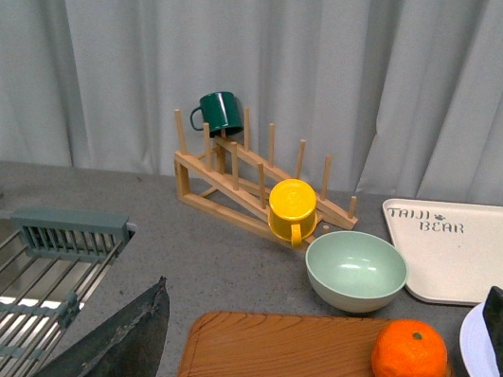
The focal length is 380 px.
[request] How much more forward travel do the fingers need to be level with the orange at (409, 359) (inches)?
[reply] About 6.7 inches, forward only.
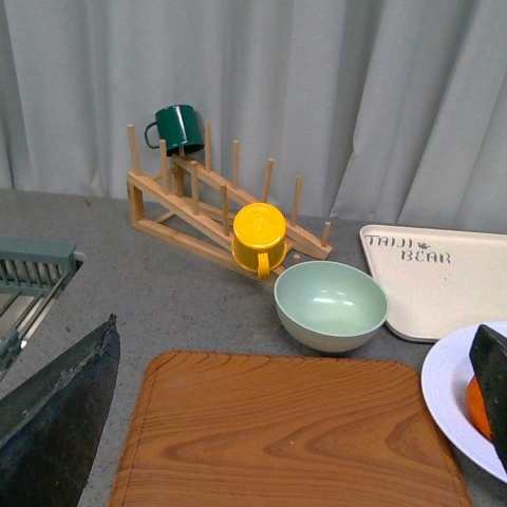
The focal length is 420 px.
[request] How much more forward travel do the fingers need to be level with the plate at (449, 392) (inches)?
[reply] About 8.9 inches, forward only.
